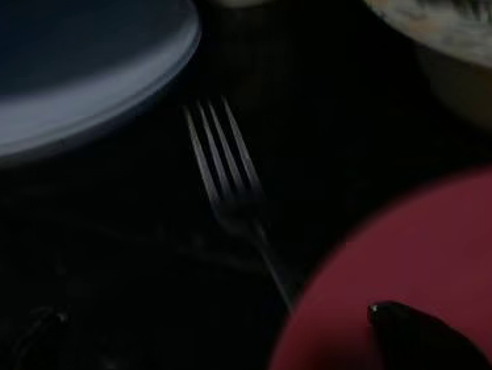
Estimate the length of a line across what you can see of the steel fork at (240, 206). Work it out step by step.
Real size ≈ 2.2 cm
Edge pixels: (215, 215), (263, 198)
Apparent size = √((263 − 215)² + (215 − 198)²) = 51 px
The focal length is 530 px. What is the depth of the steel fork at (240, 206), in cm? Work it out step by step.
Depth = focal length × real size ÷ apparent size = 530 × 2.2 ÷ 51 = 22.9 cm
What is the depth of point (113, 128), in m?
0.285
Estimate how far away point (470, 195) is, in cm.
17.4
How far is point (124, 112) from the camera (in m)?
0.282
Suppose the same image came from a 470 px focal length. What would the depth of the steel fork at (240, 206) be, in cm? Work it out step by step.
Depth = focal length × real size ÷ apparent size = 470 × 2.2 ÷ 51 = 20.3 cm
